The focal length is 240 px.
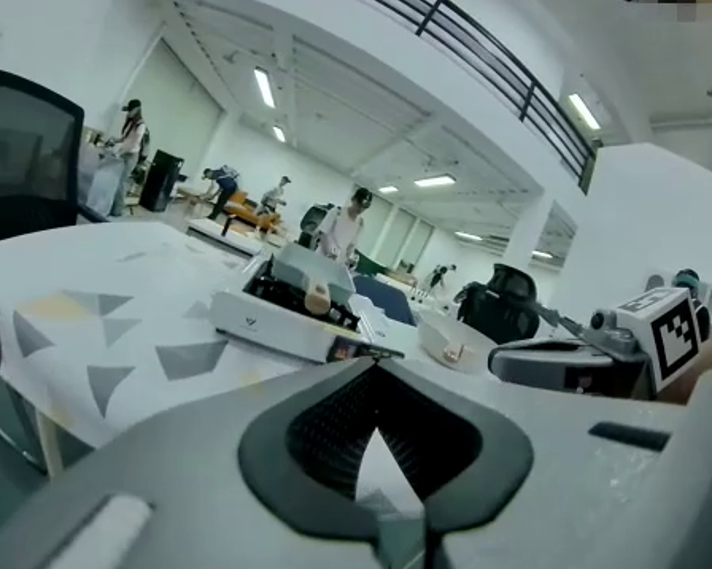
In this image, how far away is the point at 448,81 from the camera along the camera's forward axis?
1.56 metres

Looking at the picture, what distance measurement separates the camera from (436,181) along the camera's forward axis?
359.5 centimetres

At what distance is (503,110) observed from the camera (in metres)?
1.73

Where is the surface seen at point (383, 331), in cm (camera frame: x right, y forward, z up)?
(5.5, 48.8, -9.6)

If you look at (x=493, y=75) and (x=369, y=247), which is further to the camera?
(x=369, y=247)

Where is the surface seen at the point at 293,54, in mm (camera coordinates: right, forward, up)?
(-840, 2074, 2706)

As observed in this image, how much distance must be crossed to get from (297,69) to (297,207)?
332.4cm

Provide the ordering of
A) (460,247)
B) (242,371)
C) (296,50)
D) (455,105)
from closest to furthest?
(242,371) < (455,105) < (296,50) < (460,247)

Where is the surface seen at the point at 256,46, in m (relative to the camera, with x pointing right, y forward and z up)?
(-1.383, 2.084, 2.956)

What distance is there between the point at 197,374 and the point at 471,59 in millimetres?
3138

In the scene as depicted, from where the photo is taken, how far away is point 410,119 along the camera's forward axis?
2594mm

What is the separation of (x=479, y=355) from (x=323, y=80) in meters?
3.48

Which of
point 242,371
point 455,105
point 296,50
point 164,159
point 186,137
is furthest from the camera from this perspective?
point 186,137

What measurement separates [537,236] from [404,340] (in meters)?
2.62

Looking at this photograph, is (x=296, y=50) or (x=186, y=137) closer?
(x=296, y=50)

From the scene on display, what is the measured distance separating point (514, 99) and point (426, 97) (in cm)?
127.5

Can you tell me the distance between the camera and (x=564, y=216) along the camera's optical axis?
7.986ft

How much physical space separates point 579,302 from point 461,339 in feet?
8.70

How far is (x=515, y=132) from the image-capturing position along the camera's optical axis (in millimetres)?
1833

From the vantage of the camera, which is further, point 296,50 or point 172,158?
point 172,158

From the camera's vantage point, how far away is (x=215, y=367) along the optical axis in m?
0.31

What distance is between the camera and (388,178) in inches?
192.51

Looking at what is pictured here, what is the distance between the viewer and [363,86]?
2.29m
